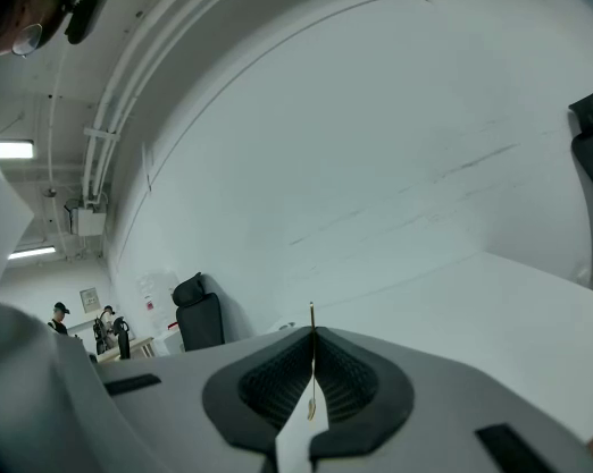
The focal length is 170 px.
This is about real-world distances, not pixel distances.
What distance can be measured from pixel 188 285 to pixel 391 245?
119.4 centimetres

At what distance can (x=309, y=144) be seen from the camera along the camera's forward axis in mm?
678

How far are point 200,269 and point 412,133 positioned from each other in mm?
1355

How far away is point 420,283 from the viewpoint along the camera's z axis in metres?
0.463

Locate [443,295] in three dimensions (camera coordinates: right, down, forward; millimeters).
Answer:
(379, 152, 334)

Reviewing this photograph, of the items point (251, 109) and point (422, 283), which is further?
point (251, 109)

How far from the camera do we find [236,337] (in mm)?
986

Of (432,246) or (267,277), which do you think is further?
(267,277)

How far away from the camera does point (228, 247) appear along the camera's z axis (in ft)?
3.055

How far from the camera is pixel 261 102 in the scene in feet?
2.556

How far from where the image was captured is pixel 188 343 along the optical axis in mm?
972

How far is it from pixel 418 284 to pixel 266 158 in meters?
0.817

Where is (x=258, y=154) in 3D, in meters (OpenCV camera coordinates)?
(-0.190, -0.397, 0.799)

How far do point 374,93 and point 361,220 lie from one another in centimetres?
53.0

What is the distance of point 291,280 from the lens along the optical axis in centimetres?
76.0

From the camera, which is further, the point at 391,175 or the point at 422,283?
the point at 391,175

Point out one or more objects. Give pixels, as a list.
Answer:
- handle (311, 357)

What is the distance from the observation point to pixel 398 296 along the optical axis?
46.4 cm
